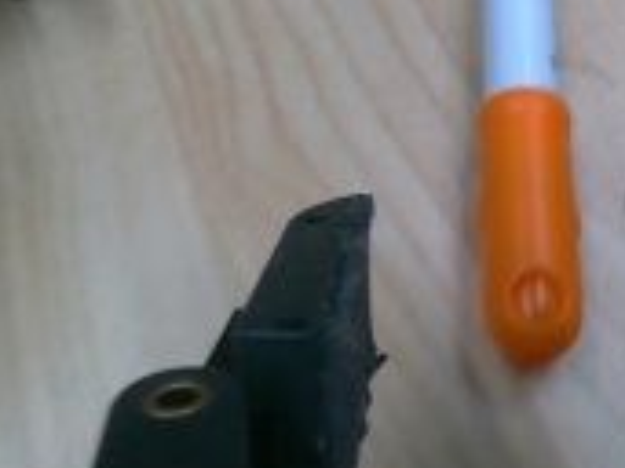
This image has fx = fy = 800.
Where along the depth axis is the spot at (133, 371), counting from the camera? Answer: Approx. 13.6 centimeters.
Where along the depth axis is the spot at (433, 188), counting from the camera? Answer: Approx. 14.7 centimeters.
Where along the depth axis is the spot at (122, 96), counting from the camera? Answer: Approx. 16.1 centimeters.
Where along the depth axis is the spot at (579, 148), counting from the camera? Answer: Approx. 14.8 centimeters.
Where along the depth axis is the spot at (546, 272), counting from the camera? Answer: Approx. 12.3 centimeters.
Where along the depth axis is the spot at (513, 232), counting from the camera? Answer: Approx. 12.8 centimeters.
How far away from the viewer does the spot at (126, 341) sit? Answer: Approx. 13.8 centimeters.
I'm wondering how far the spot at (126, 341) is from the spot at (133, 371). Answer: Approx. 0.5 centimeters.
